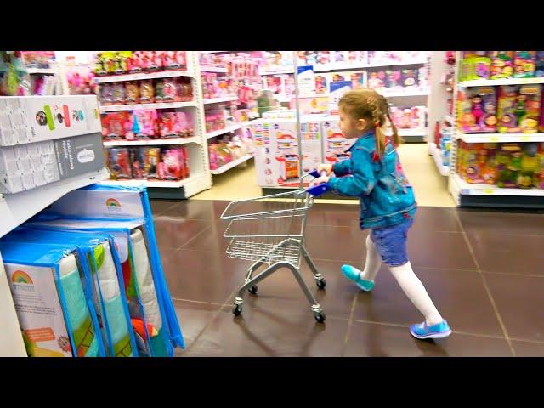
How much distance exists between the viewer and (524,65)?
3.63 m

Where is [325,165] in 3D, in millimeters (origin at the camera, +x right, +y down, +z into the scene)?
(288, -206, 2234)

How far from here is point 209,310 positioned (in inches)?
99.0

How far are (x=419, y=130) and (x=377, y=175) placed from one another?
22.3ft

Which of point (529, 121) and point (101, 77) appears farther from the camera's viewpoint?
point (101, 77)

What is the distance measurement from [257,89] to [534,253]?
19.1 feet

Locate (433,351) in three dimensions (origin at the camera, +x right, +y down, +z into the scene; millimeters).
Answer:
(780, 714, 2029)

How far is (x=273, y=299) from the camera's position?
262cm

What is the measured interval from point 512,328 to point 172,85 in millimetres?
4141

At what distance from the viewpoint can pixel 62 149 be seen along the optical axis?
151 centimetres

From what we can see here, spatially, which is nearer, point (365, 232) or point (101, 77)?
point (365, 232)

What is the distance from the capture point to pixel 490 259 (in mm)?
2977

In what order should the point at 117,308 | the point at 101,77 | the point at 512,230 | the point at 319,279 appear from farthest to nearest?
the point at 101,77
the point at 512,230
the point at 319,279
the point at 117,308

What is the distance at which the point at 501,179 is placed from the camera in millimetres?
4039

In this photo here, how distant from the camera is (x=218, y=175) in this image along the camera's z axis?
6.33m

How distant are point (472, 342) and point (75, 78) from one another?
5.34m

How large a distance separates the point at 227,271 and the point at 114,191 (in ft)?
4.96

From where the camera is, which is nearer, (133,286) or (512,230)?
(133,286)

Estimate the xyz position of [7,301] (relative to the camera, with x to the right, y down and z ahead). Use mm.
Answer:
(-828, 304, 1310)

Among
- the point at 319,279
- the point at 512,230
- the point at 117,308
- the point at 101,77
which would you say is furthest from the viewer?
the point at 101,77

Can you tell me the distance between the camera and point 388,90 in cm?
823

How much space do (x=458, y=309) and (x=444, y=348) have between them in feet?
1.35

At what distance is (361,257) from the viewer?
318 cm
